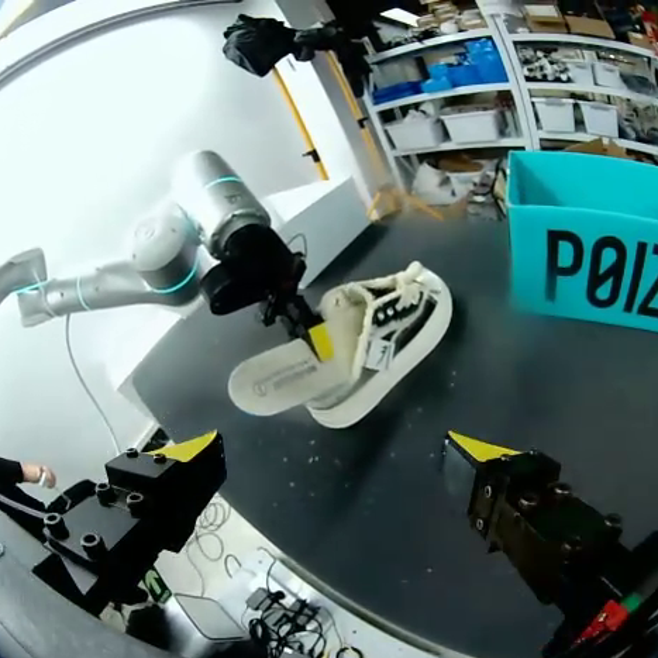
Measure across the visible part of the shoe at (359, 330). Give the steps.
Real span ≈ 13.5 cm
Edges: (325, 296), (404, 375)
Span in the image = √((404 - 325)² + (375 - 296)²) = 112 px
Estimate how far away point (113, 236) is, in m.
1.20
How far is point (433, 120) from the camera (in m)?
1.66
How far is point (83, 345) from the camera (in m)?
1.17
